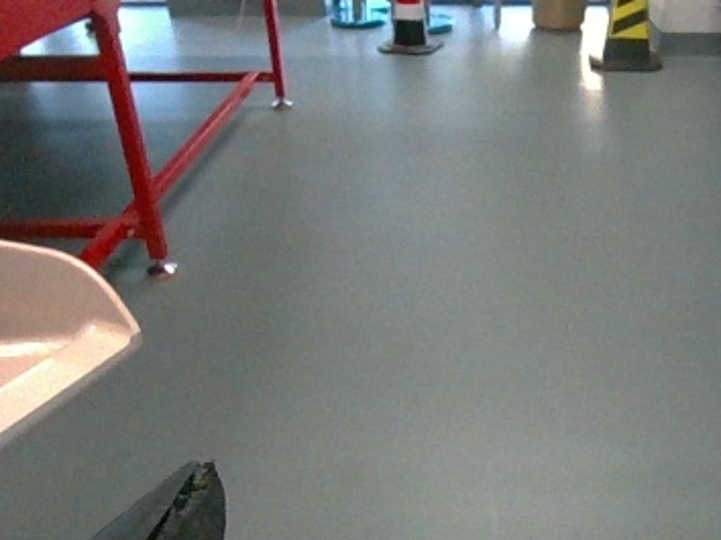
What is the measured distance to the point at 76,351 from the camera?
0.279 metres

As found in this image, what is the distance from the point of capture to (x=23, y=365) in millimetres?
290

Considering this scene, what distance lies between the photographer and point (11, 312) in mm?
300

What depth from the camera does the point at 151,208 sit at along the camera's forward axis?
88.55 inches

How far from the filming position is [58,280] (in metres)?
0.296
